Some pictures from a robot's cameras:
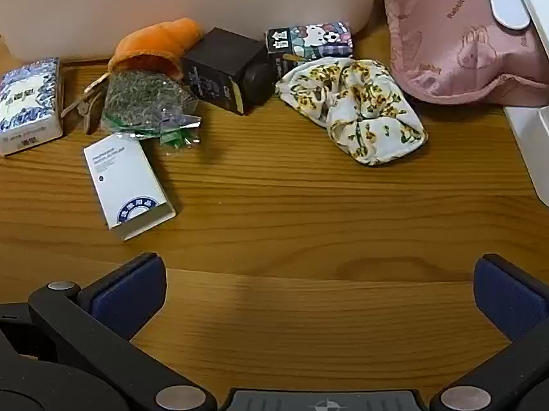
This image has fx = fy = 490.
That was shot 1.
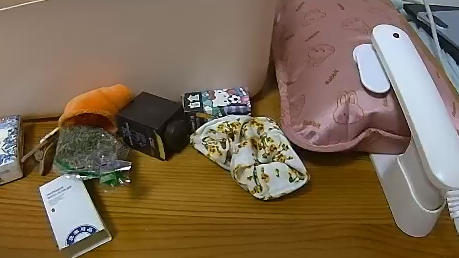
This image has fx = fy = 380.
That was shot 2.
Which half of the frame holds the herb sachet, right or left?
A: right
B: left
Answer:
B
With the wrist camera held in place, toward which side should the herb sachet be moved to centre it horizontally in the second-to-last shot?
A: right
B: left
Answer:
A
